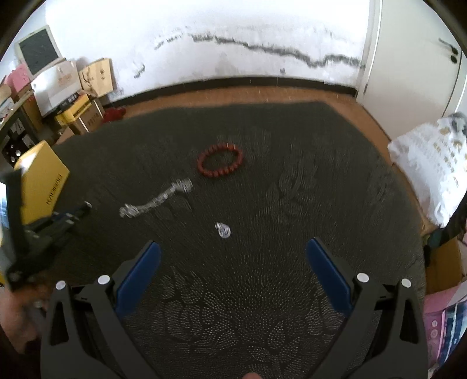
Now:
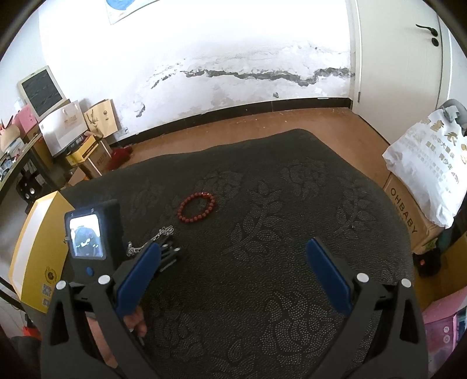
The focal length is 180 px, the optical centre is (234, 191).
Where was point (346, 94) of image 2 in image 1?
[353, 83]
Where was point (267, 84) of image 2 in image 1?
[276, 59]
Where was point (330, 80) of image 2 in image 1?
[339, 67]
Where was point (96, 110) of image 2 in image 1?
[93, 68]
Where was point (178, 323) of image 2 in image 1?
[201, 306]
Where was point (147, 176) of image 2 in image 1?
[154, 126]
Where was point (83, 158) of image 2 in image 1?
[74, 117]
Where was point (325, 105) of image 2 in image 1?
[329, 89]
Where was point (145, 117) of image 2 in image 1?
[143, 79]
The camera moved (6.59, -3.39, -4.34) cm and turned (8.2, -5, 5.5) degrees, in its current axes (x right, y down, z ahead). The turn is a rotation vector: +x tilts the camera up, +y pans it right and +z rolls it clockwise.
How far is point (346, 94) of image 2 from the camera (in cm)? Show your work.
Same point in image 1: (353, 83)
Lens distortion: too large to triangulate
Depth ≈ 126.5 cm
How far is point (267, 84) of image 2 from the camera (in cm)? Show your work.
Same point in image 1: (276, 59)
Lens distortion: too large to triangulate
Depth ≈ 127.5 cm
